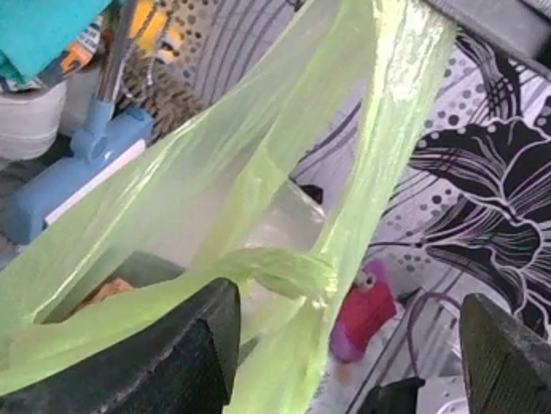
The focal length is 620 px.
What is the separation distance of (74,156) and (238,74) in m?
0.34

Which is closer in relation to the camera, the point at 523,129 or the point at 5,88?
the point at 5,88

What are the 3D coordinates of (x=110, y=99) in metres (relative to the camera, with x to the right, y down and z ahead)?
(-0.180, -0.119, 0.718)

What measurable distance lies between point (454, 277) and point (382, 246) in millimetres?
127

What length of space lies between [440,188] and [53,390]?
85.1 centimetres

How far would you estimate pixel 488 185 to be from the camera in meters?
0.85

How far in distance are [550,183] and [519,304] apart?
21.9cm

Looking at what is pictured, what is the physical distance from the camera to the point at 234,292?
143 mm

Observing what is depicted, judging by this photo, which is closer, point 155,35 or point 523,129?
point 523,129

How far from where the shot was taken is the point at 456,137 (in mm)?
838

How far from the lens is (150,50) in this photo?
0.96 metres

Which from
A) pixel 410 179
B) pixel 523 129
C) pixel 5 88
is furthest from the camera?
pixel 410 179

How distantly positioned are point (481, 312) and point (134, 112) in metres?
0.76

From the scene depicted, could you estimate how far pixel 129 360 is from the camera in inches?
3.82

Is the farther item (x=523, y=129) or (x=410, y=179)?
(x=410, y=179)

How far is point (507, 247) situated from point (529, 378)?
84.7 centimetres

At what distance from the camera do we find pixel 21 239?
2.321 ft

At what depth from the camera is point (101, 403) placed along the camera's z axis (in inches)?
3.10

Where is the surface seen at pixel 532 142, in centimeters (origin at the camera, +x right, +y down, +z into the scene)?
(33.8, -8.6, 78.1)

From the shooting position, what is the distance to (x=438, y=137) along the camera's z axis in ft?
2.80

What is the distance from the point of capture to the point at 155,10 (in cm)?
97.2

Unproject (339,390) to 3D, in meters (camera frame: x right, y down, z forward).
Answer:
(0.084, 0.240, 0.792)

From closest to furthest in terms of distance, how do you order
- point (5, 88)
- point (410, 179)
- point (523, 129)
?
1. point (5, 88)
2. point (523, 129)
3. point (410, 179)
